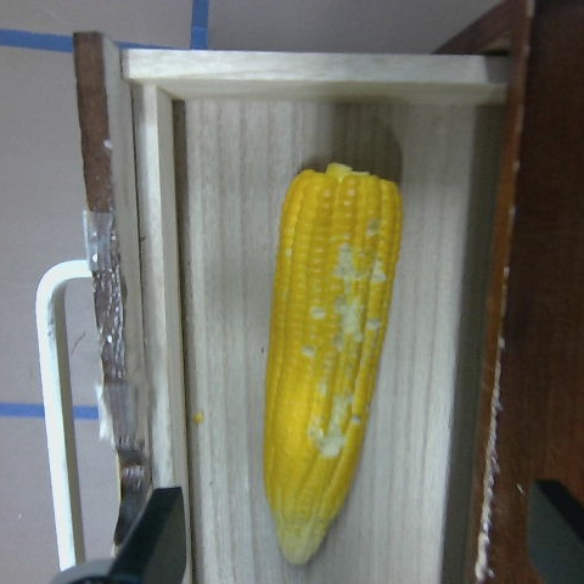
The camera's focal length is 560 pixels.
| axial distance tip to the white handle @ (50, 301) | 7.5 centimeters |
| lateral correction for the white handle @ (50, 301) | Left |
